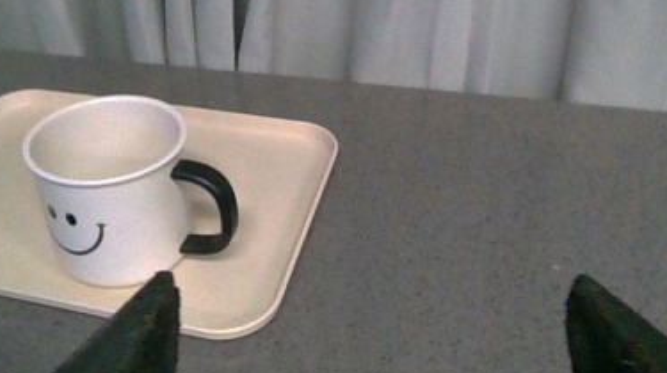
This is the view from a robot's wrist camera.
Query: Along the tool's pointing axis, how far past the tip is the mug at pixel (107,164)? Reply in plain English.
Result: Measured along the approach axis, the fingertips are short of the mug at pixel (107,164) by 12.5 in.
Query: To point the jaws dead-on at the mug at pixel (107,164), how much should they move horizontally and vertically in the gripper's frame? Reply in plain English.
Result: The in-plane displacement from the gripper axis to the mug at pixel (107,164) amounts to 5.7 in to the left and 7.1 in down.
